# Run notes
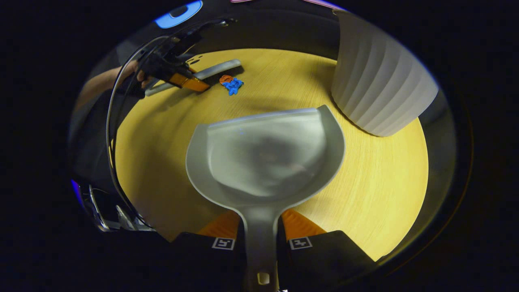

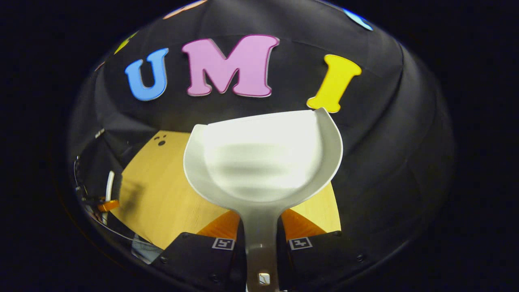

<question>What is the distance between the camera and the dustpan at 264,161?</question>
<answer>Around 16.4 cm.</answer>
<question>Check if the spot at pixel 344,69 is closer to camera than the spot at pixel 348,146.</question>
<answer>Yes</answer>
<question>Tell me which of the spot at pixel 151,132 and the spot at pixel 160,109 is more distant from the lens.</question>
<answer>The spot at pixel 151,132 is deeper.</answer>
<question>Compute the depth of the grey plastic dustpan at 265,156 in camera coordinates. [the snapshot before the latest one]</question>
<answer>The grey plastic dustpan at 265,156 sits about 16.4 cm away.</answer>
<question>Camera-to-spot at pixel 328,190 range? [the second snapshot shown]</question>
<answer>The spot at pixel 328,190 sits about 42.1 cm away.</answer>
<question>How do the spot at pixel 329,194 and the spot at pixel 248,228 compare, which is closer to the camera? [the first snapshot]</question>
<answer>The spot at pixel 248,228 is nearer.</answer>
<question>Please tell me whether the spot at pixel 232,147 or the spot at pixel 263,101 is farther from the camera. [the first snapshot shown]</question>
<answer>Probably the spot at pixel 263,101.</answer>
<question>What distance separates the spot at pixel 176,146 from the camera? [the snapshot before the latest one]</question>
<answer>Somewhere near 22.4 cm.</answer>
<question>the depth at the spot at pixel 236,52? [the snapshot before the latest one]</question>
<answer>40.3 cm, roughly.</answer>
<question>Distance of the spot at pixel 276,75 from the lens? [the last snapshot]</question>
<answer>About 28.3 cm.</answer>
